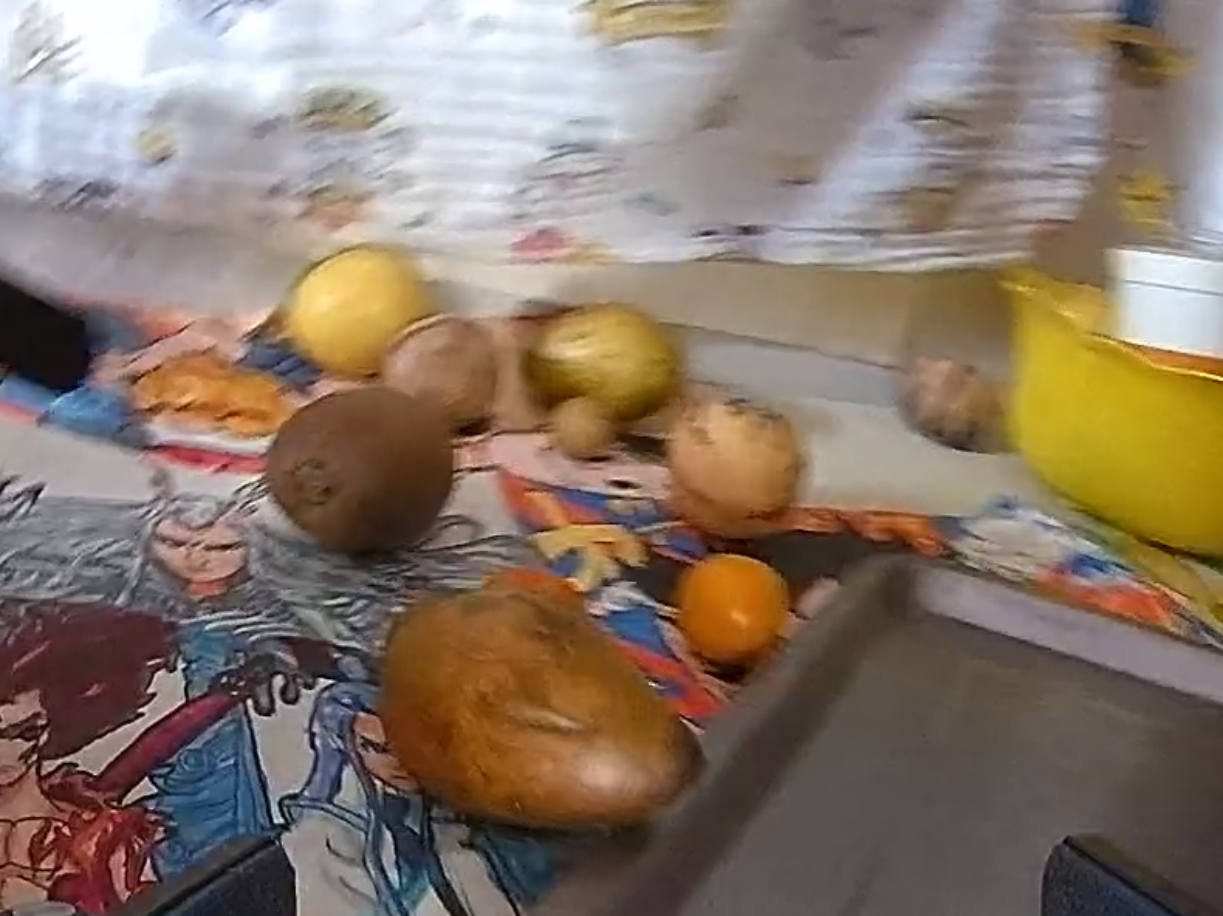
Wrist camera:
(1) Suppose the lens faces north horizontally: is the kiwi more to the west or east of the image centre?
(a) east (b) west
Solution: (b) west
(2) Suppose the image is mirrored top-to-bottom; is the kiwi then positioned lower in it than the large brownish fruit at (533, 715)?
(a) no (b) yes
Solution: (b) yes
